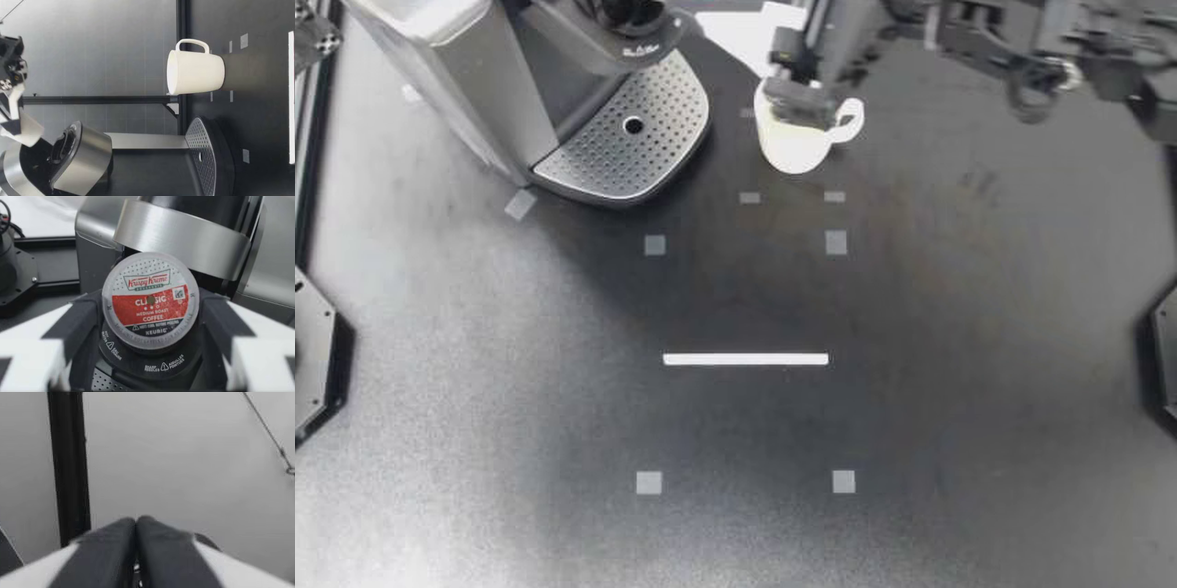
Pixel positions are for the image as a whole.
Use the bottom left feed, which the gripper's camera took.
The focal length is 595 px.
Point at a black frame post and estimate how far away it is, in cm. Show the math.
Pixel: (62, 414)
Edges: (50, 415), (83, 412)
Span in the image = sqrt((83 - 50)^2 + (415 - 412)^2) = 33 px
Actual span ≈ 2.6 cm
Depth = focal length * actual span / span in the image = 595 * 2.6 / 33 = 46.9 cm
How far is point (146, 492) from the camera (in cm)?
54.0
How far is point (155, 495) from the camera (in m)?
0.551
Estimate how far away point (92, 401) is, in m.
0.465
